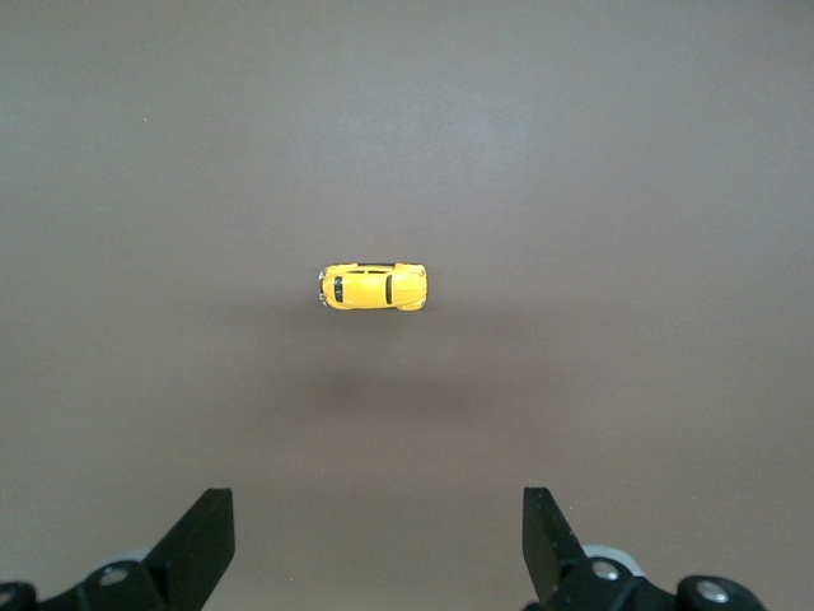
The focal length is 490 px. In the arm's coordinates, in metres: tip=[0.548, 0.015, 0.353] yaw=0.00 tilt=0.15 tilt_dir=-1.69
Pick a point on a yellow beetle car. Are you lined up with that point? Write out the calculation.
Yellow beetle car: pixel (349, 285)
Going straight down, the gripper lands at: (406, 294)
Gap right in the picture ≈ -0.055 m
Gap up in the picture ≈ 0.012 m
Picture right, in the arm's axes = (cos(yaw), sin(yaw)) = (cos(0.00), sin(0.00)) = (1.000, 0.000)
Picture up, in the arm's axes = (-sin(yaw), cos(yaw)) = (0.000, 1.000)
Move = gap right × picture right + gap up × picture up = -0.055 × (1.000, 0.000) + 0.012 × (0.000, 1.000) = (-0.055, 0.012) m
New position = tip + move = (0.548, 0.015) + (-0.055, 0.012) = (0.493, 0.027) m
Distance to move = √((-0.055)² + 0.012²) = 0.056 m
Lined up (within 0.02 m)? 0.056 ≥ 0.02, so no
